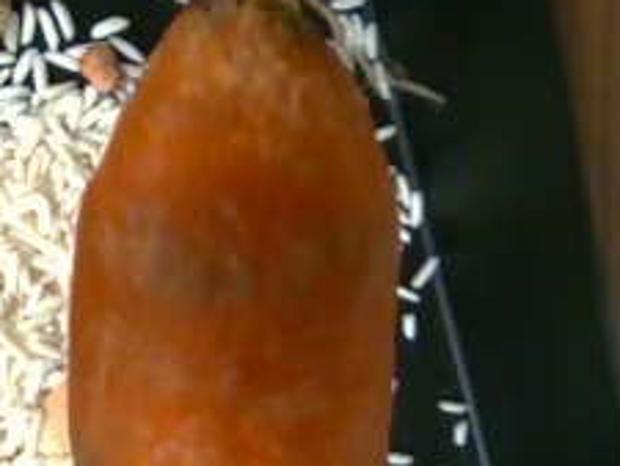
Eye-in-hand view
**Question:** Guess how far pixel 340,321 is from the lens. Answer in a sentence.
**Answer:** It's 6.5 centimeters away.

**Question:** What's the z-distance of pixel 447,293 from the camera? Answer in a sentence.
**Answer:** It's about 18.3 centimeters away.

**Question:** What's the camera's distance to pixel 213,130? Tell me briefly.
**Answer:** Approximately 6.2 centimeters.

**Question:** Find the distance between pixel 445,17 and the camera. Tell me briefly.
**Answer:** 15.9 centimeters, roughly.

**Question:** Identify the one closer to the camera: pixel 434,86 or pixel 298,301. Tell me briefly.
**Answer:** Pixel 298,301, by the look of it.

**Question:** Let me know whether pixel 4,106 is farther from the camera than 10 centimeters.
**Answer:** yes

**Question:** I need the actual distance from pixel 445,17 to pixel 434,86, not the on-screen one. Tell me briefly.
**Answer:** 1.2 centimeters

